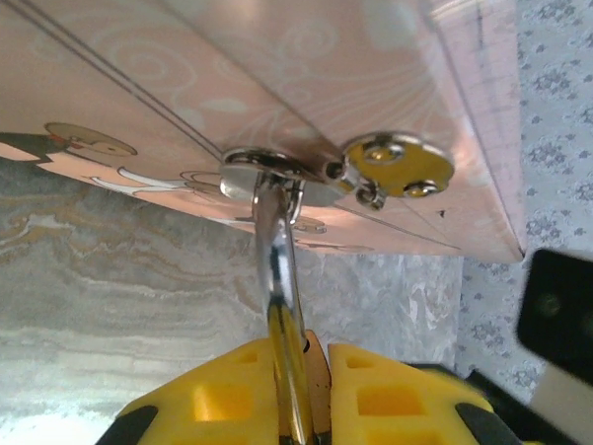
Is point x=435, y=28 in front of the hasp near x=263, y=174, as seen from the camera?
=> yes
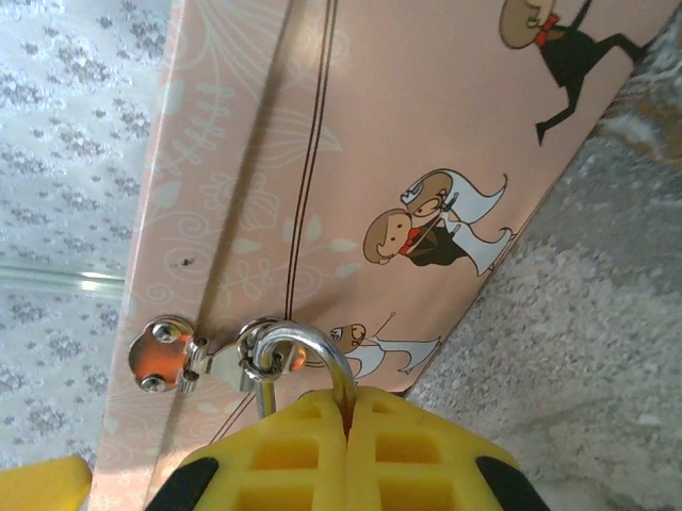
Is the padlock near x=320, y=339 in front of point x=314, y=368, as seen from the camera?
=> yes
